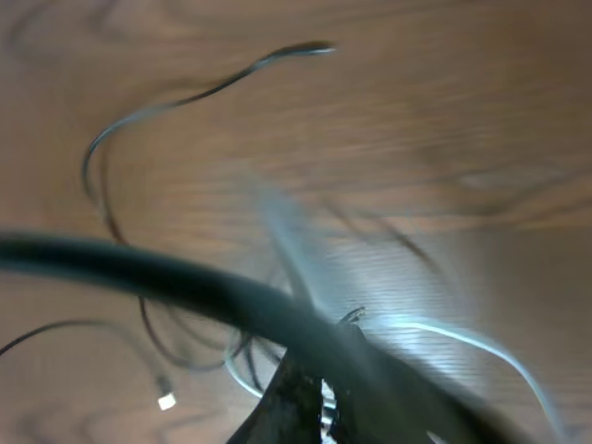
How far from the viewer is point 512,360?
0.347 m

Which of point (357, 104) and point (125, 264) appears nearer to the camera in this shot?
point (357, 104)

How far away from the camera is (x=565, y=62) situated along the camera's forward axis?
30.1cm

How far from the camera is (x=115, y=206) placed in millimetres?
453

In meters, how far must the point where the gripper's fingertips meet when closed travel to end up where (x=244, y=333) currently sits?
0.349

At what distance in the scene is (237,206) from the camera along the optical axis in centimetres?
40.8

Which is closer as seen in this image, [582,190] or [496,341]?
[582,190]

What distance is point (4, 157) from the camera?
491 millimetres

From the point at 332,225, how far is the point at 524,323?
193 millimetres

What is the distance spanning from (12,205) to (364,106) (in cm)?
43.2

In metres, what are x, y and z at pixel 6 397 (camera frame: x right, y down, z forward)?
(-0.382, 0.233, 0.554)

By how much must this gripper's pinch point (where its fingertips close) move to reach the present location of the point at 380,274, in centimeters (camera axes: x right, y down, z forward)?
(7.4, 1.5, 27.8)

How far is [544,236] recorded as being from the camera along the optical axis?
1.062ft

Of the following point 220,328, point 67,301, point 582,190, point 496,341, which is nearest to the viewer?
point 582,190

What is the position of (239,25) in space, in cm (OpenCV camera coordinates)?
(-5.2, -18.5, 37.9)

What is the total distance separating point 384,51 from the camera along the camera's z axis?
34.3 cm

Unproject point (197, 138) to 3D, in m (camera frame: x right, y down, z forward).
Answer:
(-0.098, -0.084, 0.410)

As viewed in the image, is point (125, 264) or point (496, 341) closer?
point (496, 341)

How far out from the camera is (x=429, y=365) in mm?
371

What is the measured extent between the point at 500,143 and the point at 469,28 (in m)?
0.098

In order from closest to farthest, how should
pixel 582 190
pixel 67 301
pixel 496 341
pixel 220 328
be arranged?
pixel 582 190 → pixel 496 341 → pixel 220 328 → pixel 67 301

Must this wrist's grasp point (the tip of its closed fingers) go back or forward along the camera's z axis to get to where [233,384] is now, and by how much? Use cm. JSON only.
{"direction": "back", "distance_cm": 2.3}

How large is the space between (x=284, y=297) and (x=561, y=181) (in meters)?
0.272

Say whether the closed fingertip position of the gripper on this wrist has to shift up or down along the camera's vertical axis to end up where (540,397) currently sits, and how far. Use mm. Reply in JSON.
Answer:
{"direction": "down", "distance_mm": 124}

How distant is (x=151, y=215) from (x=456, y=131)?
0.320m

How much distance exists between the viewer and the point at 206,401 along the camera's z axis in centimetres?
6.6

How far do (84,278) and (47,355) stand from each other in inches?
4.99
